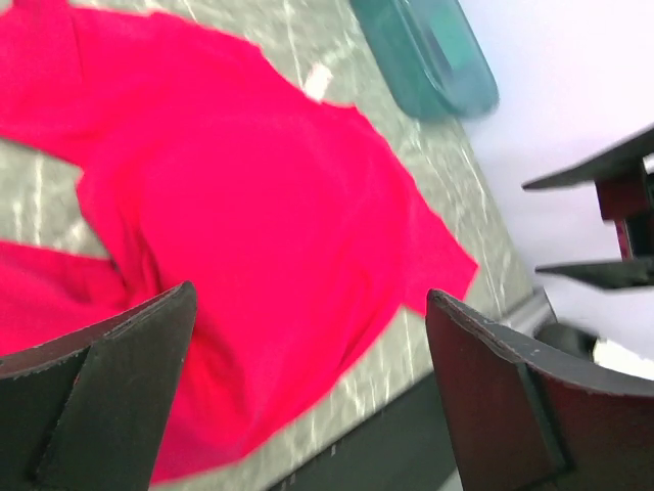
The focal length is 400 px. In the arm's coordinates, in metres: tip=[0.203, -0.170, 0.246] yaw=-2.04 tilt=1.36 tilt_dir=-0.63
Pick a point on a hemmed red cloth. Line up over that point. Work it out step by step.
Hemmed red cloth: at (228, 183)
Where the gripper would land: (143, 362)
Offset right in the picture ≈ 0.048 m
Offset up in the picture ≈ 0.186 m
Picture right, in the arm's axes = (cos(yaw), sin(yaw)) = (cos(-2.04), sin(-2.04)) = (-0.452, -0.892)
Picture up, in the arm's axes = (-sin(yaw), cos(yaw)) = (0.892, -0.452)
Move = offset right * picture right + offset up * picture up = 0.048 * (-0.452, -0.892) + 0.186 * (0.892, -0.452) = (0.144, -0.127) m
New position = tip + move = (0.203, -0.170) + (0.144, -0.127) = (0.347, -0.297) m
Length of the move = sqrt(0.144^2 + (-0.127)^2) = 0.192 m
Lined up before the move (within 0.02 m)? 0.192 >= 0.02, so no
